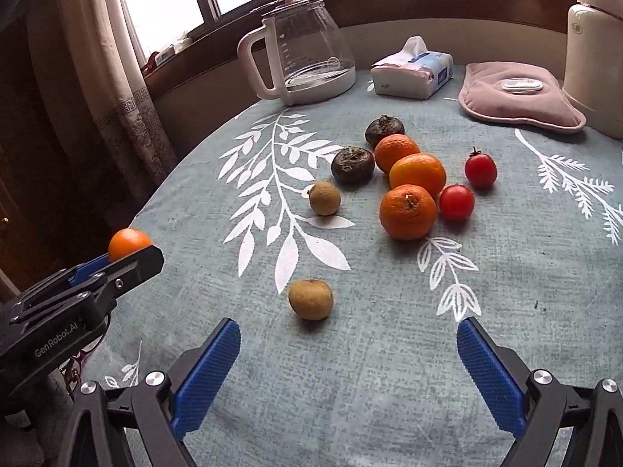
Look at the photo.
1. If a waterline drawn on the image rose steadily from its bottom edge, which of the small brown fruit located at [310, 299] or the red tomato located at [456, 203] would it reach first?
The small brown fruit.
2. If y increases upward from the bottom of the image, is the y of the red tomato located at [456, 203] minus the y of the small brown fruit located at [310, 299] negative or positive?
Positive.
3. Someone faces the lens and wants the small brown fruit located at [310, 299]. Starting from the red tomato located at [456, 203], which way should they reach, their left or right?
Right.
